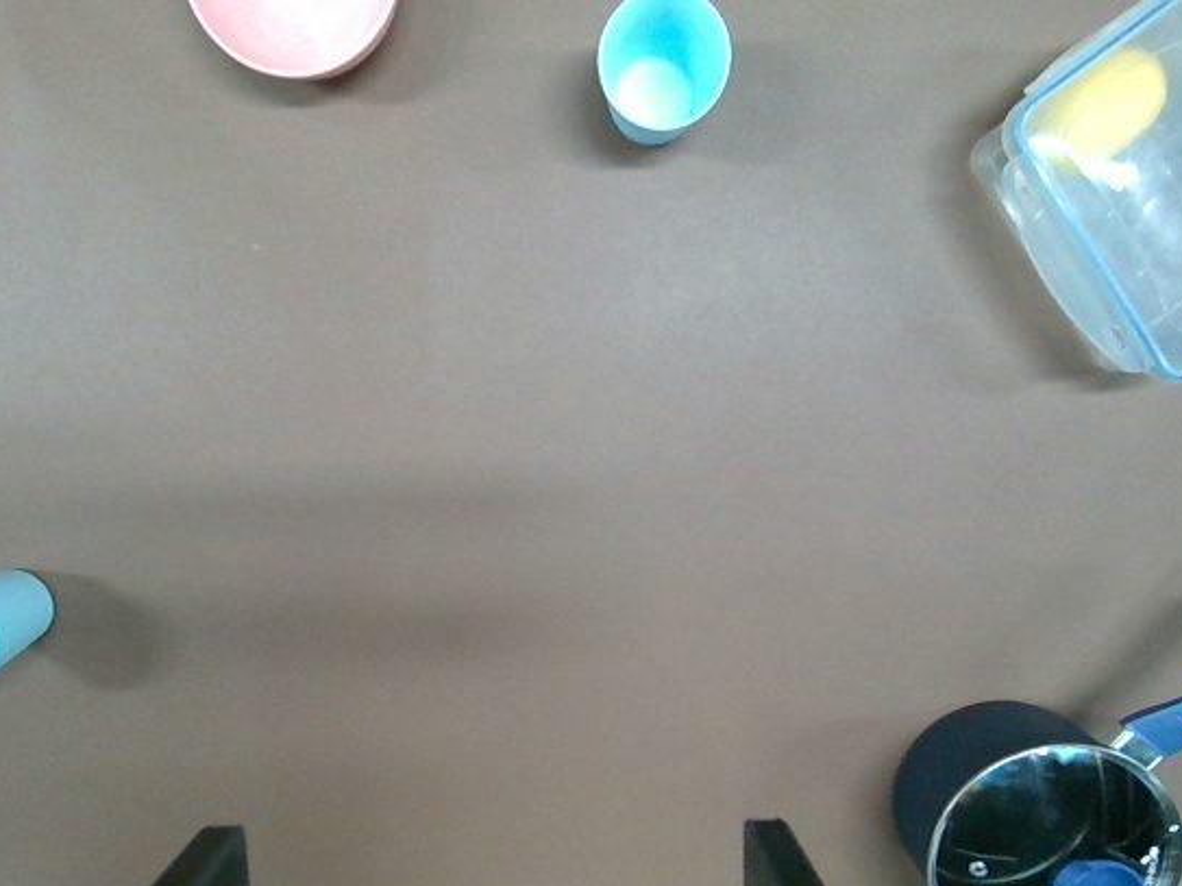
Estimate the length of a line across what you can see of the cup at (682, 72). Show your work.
Physical size ≈ 7.8 cm
Edge pixels: (599, 72), (728, 72)
Size in the image = 728 - 599 = 129 px
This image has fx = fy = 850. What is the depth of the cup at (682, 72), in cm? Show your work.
Depth = focal length * physical size / size in the image = 850 * 7.8 / 129 = 51.4 cm
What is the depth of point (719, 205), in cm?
56.7
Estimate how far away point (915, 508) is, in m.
0.602
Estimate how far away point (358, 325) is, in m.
0.592
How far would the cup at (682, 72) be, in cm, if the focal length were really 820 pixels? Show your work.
Depth = focal length * physical size / size in the image = 820 * 7.8 / 129 = 49.6 cm
